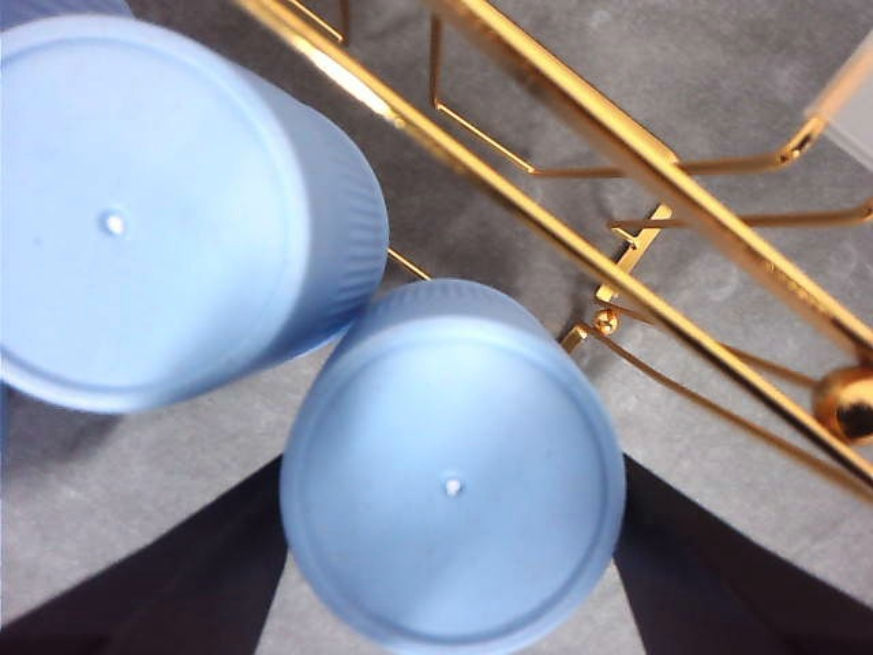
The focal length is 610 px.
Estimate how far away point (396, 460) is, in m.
0.10
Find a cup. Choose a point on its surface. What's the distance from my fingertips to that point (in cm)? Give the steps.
Where the fingertips would meet: pixel (452, 473), depth ≈ 12.3 cm
Cup: pixel (453, 491), depth ≈ 9.9 cm
Forward = object depth − fingertip depth = 9.9 − 12.3 = -2.4 cm
Right of the fingertips ≈ 0.0 cm
Down from the fingertips ≈ -0.3 cm
Total distance = √(forward² + right² + down²) = √((-2.4)² + 0.0² + (-0.3)²) = 2.4 cm
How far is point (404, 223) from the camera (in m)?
0.23
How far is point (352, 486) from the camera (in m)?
0.10
